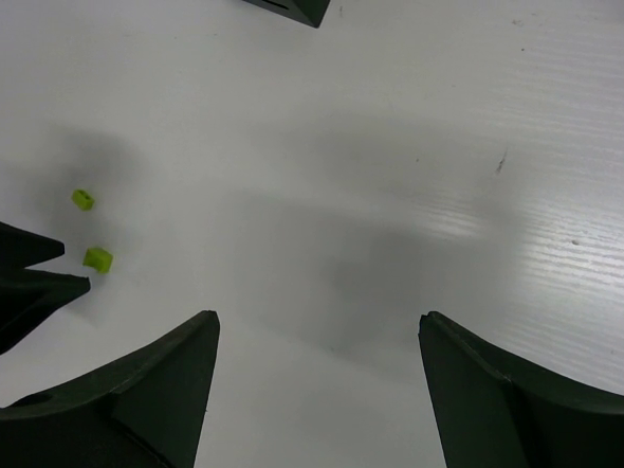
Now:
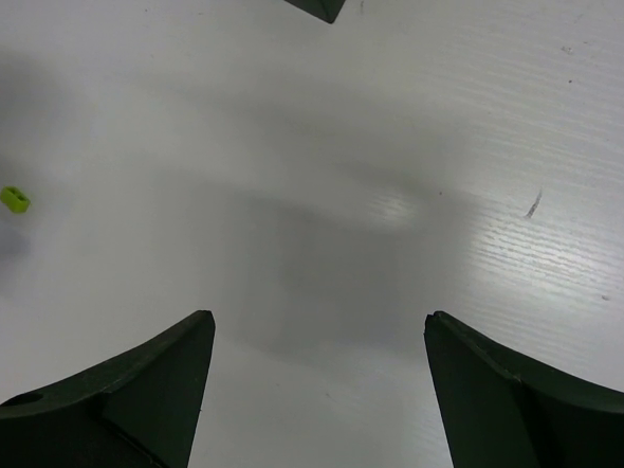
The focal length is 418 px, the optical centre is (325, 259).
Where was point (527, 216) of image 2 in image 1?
[496, 172]
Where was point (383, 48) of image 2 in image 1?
[361, 42]
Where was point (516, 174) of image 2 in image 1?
[483, 135]
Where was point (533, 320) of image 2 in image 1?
[511, 267]
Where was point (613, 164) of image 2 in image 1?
[570, 117]
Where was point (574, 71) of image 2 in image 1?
[526, 40]
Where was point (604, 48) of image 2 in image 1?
[550, 16]
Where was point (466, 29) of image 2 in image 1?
[429, 17]
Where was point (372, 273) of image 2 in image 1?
[366, 236]
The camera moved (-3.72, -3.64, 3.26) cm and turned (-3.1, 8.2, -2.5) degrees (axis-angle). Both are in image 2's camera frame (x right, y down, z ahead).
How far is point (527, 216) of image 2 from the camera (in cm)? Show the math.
In image 1: (496, 172)
Lens distortion: small
Corrected for the turn = (496, 172) rotated by (3.1, -8.2, 2.5) degrees = (435, 159)
Disparity in x = 435 − 527 = -92 px
Pixels from centre = 435 − 325 = 110 px
Depth = (focal length × move right − pixels from centre × move ahead) ÷ disparity = (418 × (-3.72) − 110 × 3.26) ÷ (-92) = (-1554.96 − 358.6) ÷ (-92) = -1913.56 ÷ (-92) = 20.8 cm
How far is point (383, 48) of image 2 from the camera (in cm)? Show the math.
In image 1: (361, 42)
Lens distortion: small
Corrected for the turn = (361, 42) rotated by (3.1, -8.2, 2.5) degrees = (311, 14)
Disparity in x = 311 − 383 = -72 px
Pixels from centre = 311 − 325 = -14 px
Depth = (focal length × move right − pixels from centre × move ahead) ÷ disparity = (418 × (-3.72) − (-14) × 3.26) ÷ (-72) = (-1554.96 − (-45.64)) ÷ (-72) = -1509.32 ÷ (-72) = 21.0 cm
